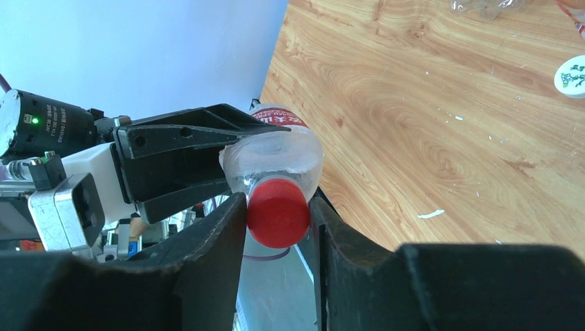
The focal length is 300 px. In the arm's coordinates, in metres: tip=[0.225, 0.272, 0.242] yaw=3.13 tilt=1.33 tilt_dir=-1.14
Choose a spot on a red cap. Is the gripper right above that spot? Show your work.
Red cap: at (276, 205)
Where the gripper would land: (507, 207)
Offset right in the image: about 0.007 m (as if seen from straight overhead; perspective puts the point's pixel left of the landing spot)
Offset up in the image: about -0.004 m
Image right, in the arm's axes = (cos(yaw), sin(yaw)) = (cos(3.13), sin(3.13)) = (-1.000, 0.012)
Image up, in the arm's axes = (-sin(yaw), cos(yaw)) = (-0.012, -1.000)
Move = offset right * image right + offset up * image up = 0.007 * (-1.000, 0.012) + (-0.004) * (-0.012, -1.000) = (-0.007, 0.004) m
New position = tip + move = (0.225, 0.272) + (-0.007, 0.004) = (0.218, 0.276) m
Distance to move = sqrt((-0.007)^2 + 0.004^2) = 0.008 m
Lined up (within 0.02 m)? 0.008 < 0.02, so yes
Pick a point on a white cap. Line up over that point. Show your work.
White cap: at (569, 76)
Where the gripper would land: (507, 207)
Offset right in the image: about 0.060 m
Offset up in the image: about 0.094 m
Image right, in the arm's axes = (cos(yaw), sin(yaw)) = (cos(3.13), sin(3.13)) = (-1.000, 0.012)
Image up, in the arm's axes = (-sin(yaw), cos(yaw)) = (-0.012, -1.000)
Move = offset right * image right + offset up * image up = 0.060 * (-1.000, 0.012) + 0.094 * (-0.012, -1.000) = (-0.061, -0.093) m
New position = tip + move = (0.225, 0.272) + (-0.061, -0.093) = (0.164, 0.179) m
Distance to move = sqrt((-0.061)^2 + (-0.093)^2) = 0.111 m
Lined up before the move (within 0.02 m)? 0.111 >= 0.02, so no
